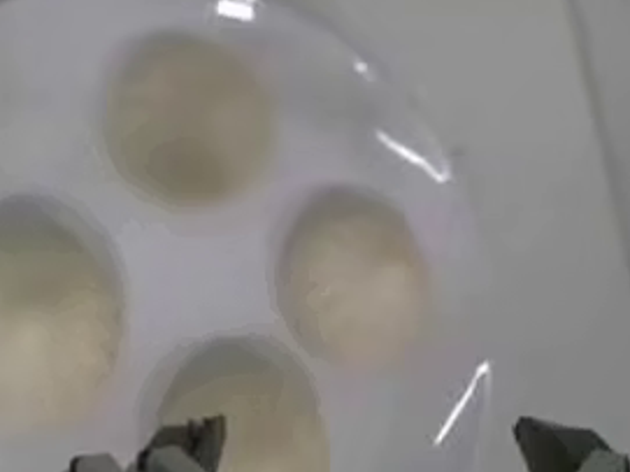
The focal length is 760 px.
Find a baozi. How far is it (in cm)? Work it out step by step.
Location: (194, 119)
Edges: (103, 119), (273, 119)
Size in pixels = 273 - 103 = 170 px
True size: about 8.3 cm
Distance = focal length * true size / size in pixels = 760 * 8.3 / 170 = 37.1 cm
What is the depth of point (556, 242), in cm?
46.0
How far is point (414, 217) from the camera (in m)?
0.415
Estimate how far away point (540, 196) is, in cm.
46.1
